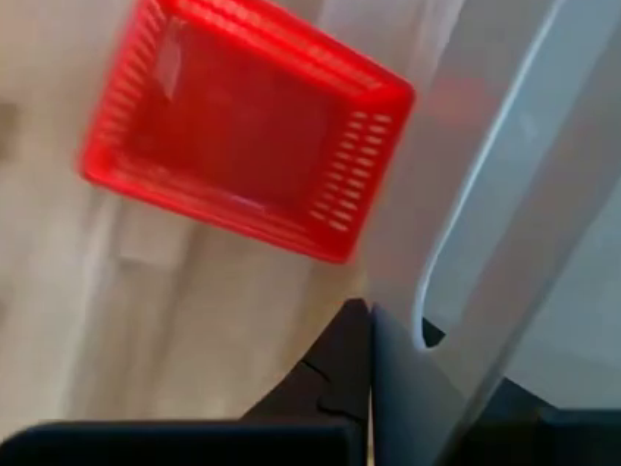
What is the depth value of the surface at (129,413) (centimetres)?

Around 32.1cm.

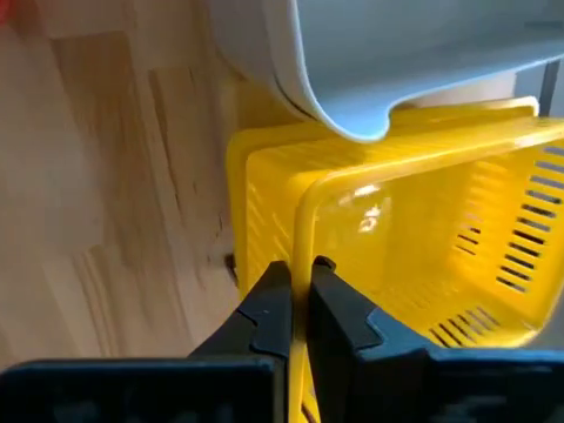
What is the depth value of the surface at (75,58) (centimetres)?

Around 19.5cm.

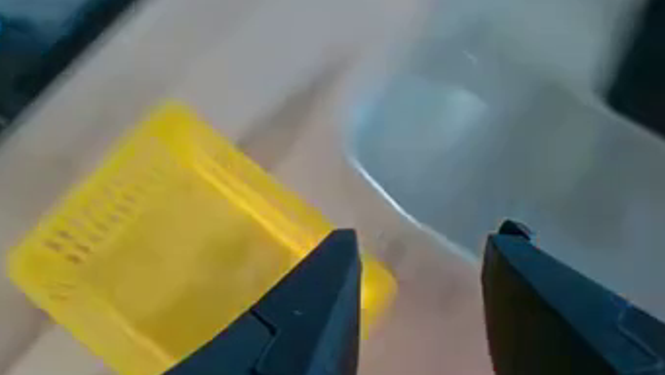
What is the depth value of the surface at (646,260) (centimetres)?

Around 40.2cm.

